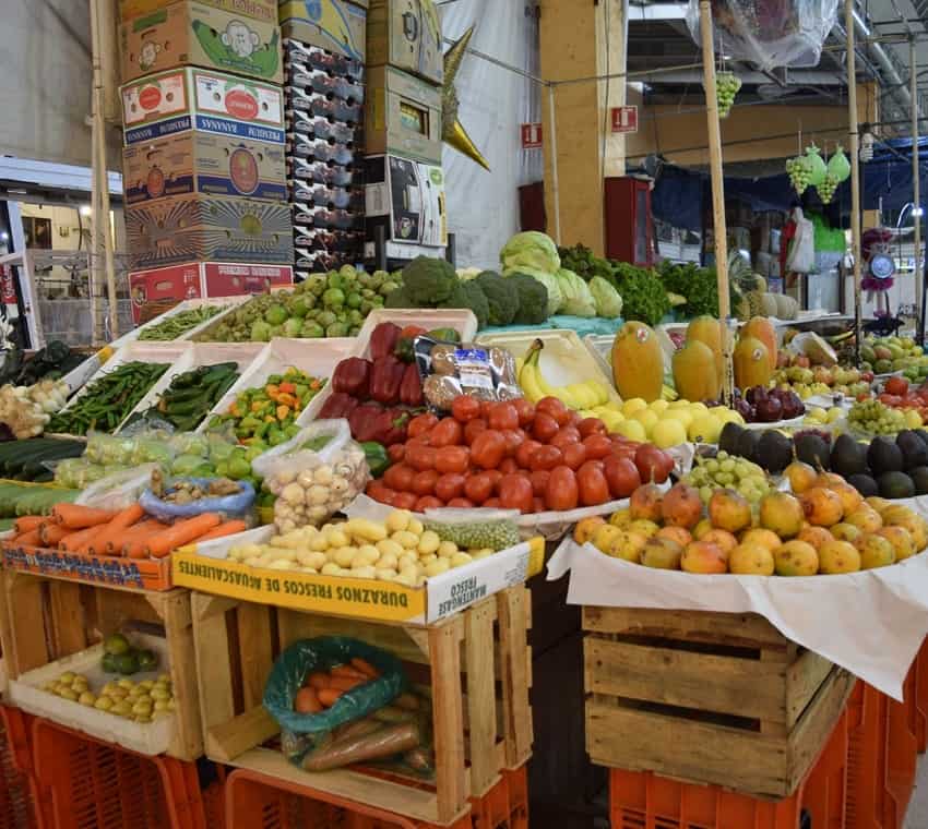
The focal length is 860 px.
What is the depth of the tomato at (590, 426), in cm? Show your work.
Opposite edges: (578, 430), (603, 424)
True size ≈ 8.8 cm
Size in pixels = √((603 - 578)² + (430 - 424)²) = 26 px
Depth = focal length × true size / size in pixels = 860 × 8.8 / 26 = 291.1 cm
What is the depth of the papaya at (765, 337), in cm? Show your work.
Opposite edges: (740, 328), (777, 362)
True size ≈ 30.7 cm
Size in pixels = √((777 - 740)² + (362 - 328)²) = 50 px
Depth = focal length × true size / size in pixels = 860 × 30.7 / 50 = 528.0 cm
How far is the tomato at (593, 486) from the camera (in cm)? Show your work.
Opposite edges: (592, 461), (592, 506)
True size ≈ 13.7 cm
Size in pixels = 506 - 461 = 45 px
Depth = focal length × true size / size in pixels = 860 × 13.7 / 45 = 261.8 cm
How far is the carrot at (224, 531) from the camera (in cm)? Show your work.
Opposite edges: (197, 539), (246, 528)
True size ≈ 14.7 cm
Size in pixels = √((246 - 197)² + (539 - 528)²) = 50 px
Depth = focal length × true size / size in pixels = 860 × 14.7 / 50 = 252.8 cm
